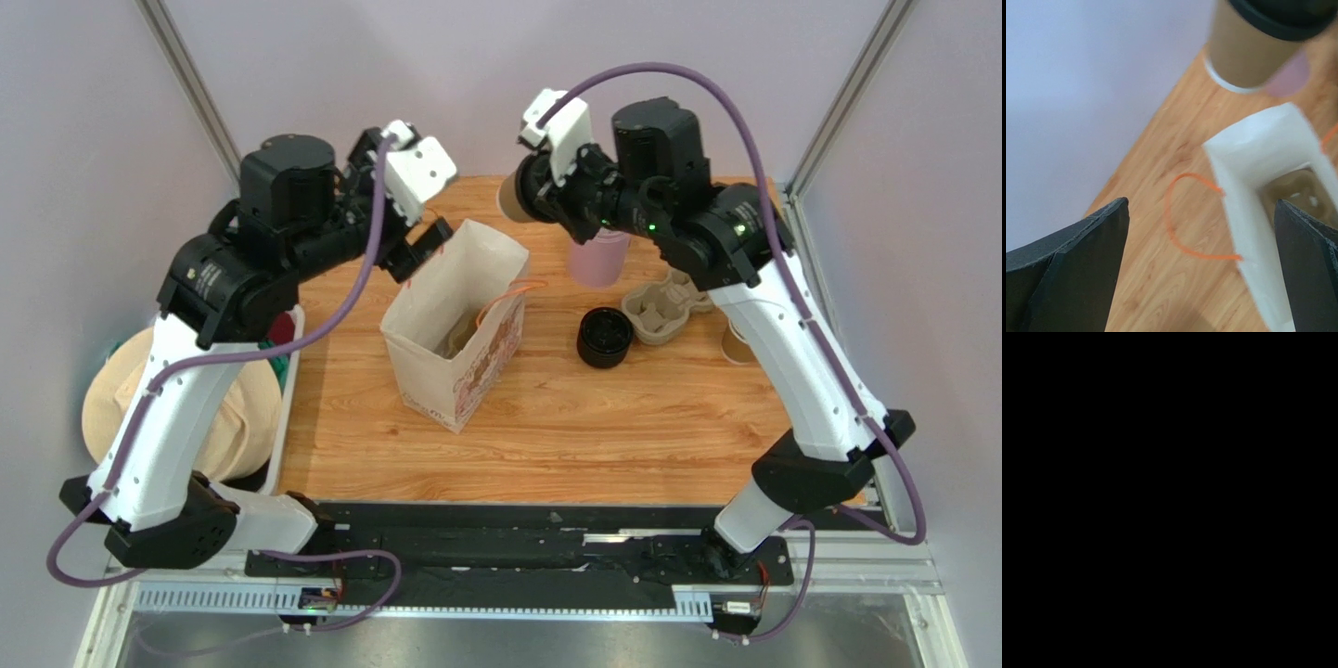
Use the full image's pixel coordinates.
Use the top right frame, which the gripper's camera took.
Q1. aligned with the cup located at <1250, 42> within 2 centimetres?
A1. No.

Q2. So how far away from us is the cup located at <1250, 42> in this picture? Write numbers in words.
A2. Twenty centimetres.

